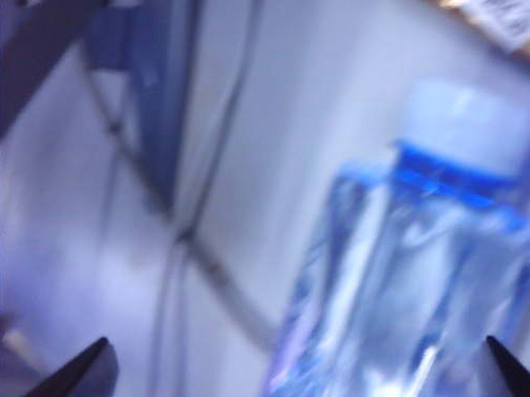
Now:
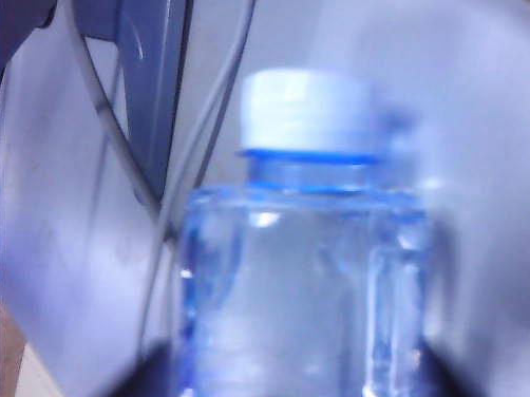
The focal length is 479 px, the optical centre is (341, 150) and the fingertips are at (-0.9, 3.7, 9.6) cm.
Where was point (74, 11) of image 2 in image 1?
[85, 47]
